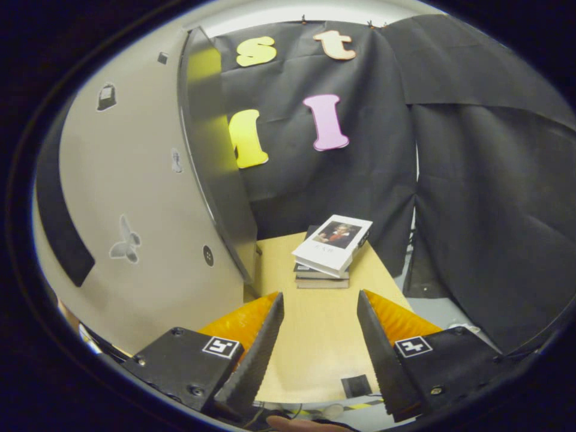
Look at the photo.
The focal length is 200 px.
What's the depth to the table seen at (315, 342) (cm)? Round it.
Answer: 38
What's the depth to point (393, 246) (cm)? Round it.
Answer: 107
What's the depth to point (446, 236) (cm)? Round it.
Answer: 79
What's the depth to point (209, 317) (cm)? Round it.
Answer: 24
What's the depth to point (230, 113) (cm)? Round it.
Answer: 79
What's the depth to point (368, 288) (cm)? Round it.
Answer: 49
